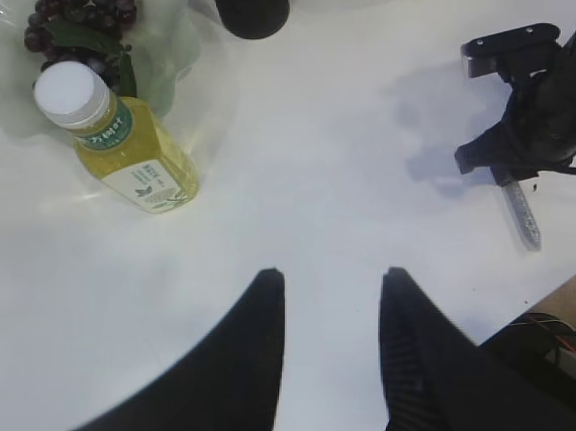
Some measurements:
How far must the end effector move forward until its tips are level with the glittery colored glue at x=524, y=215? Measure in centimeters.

about 33.6 centimeters

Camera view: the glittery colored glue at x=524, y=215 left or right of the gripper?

right

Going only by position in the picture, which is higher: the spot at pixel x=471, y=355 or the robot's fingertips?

the robot's fingertips

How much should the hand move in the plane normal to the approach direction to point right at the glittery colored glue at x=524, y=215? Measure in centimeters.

right 19.0 centimeters, down 14.0 centimeters

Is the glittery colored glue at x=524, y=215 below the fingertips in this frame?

no

